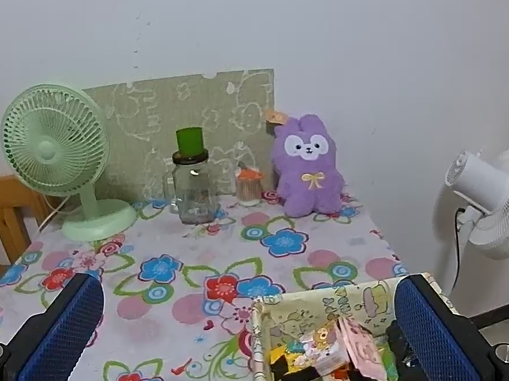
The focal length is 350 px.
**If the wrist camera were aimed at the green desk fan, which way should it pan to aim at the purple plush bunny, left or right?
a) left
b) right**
b)

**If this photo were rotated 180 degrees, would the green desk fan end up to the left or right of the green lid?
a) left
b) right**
b)

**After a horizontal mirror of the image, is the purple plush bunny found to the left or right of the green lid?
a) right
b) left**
b)

